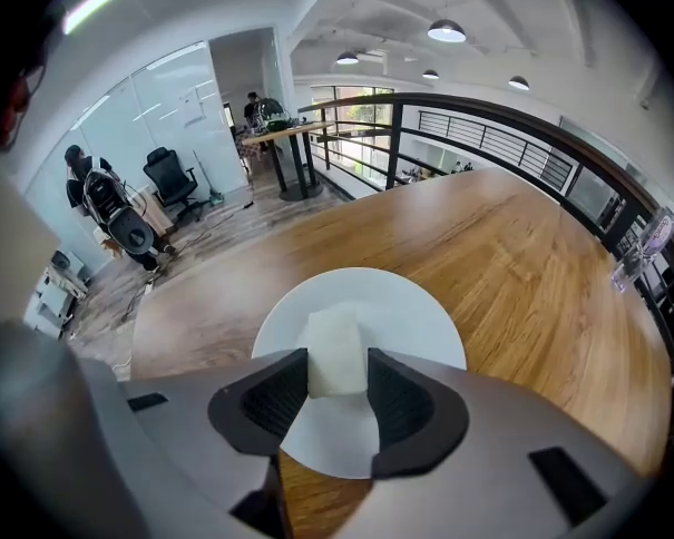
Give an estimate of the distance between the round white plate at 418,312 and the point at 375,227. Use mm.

~117 mm

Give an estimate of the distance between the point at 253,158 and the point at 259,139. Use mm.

~2748 mm

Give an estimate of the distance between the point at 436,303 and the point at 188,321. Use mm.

~235 mm

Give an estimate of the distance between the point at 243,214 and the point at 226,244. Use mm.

~522 mm

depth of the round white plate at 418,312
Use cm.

Around 12.0 cm.

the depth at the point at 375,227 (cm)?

It's roughly 19.9 cm from the lens.

